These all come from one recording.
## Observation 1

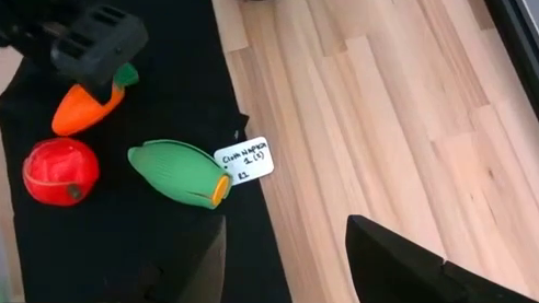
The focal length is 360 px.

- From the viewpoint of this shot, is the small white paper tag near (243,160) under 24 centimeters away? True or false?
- false
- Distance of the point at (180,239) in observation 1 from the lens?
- I'd say 31.4 centimeters.
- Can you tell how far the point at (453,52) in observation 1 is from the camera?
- It's about 37.4 centimeters away.
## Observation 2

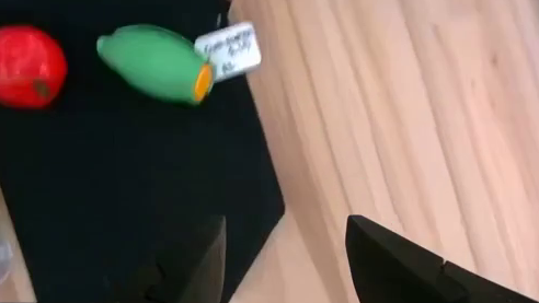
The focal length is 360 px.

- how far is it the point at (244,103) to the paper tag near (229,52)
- Roughly 4.4 centimeters.
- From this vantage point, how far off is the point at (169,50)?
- About 26.5 centimeters from the camera.
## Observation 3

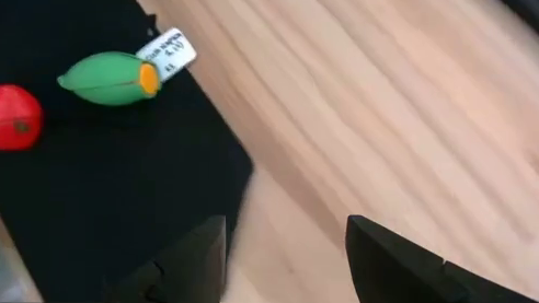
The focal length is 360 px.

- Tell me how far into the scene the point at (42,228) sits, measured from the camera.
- It's roughly 31.7 centimeters from the lens.
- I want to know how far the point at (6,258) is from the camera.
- Roughly 31.2 centimeters.
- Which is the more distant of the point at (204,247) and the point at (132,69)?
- The point at (132,69), it's more distant.
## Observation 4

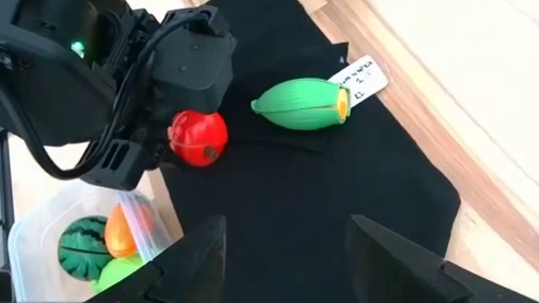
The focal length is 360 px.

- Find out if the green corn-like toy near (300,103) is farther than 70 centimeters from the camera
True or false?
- false
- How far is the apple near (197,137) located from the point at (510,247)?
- Around 26.8 centimeters, point to point.
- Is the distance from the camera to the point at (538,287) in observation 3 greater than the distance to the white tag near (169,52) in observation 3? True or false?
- false
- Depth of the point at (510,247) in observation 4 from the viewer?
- About 26.1 centimeters.
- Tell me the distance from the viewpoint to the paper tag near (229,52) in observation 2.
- I'd estimate 30.0 centimeters.
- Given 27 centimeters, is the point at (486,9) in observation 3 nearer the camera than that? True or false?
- false
